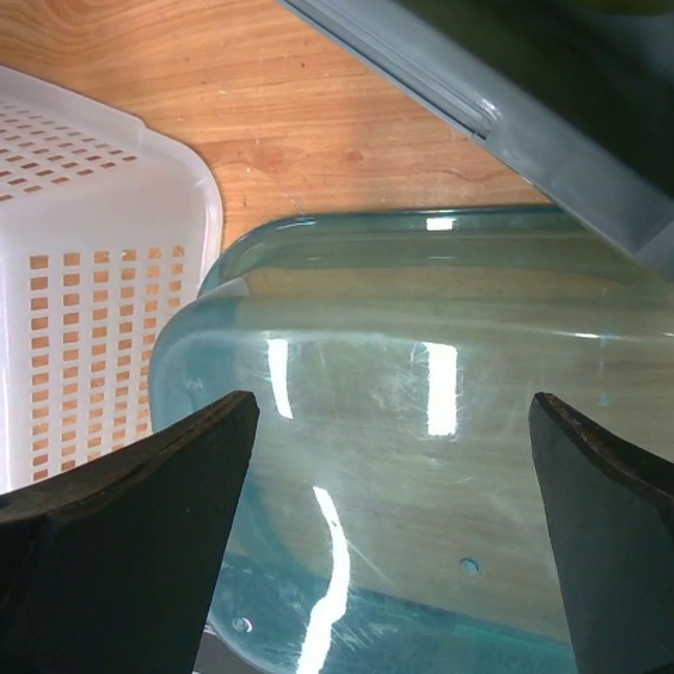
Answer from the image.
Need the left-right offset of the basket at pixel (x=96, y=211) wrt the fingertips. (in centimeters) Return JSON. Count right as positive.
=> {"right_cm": -15.4}
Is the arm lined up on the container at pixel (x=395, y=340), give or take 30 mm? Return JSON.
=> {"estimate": true}
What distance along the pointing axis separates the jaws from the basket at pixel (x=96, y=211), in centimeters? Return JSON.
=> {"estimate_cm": 14.1}
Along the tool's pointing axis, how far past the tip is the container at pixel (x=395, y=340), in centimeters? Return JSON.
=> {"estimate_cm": 3.9}
